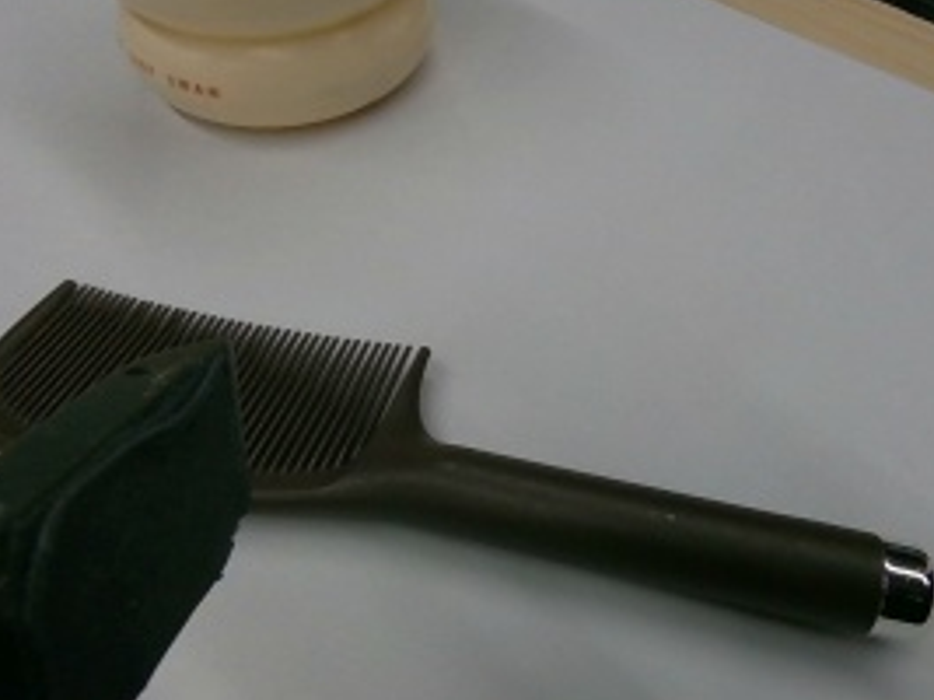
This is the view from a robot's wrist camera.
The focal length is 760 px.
**If this photo were cut into a left photo and a right photo, which one, right or left, would the handle mostly be missing from?**
left

**If the photo were flipped vertically, which side would the handle be on, right or left?**
right

